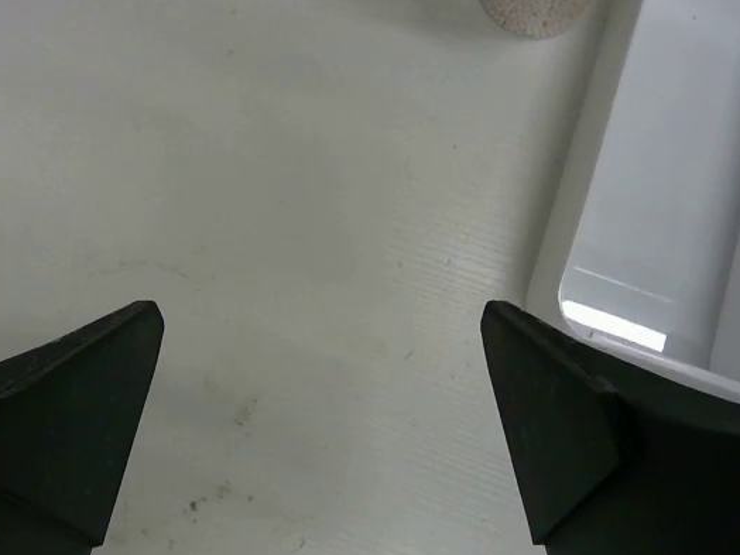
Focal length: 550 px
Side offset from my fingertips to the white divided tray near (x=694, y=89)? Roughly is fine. 20 cm right
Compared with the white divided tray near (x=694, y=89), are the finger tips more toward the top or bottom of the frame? bottom
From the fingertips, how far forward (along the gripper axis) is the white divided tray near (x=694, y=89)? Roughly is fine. 17 cm
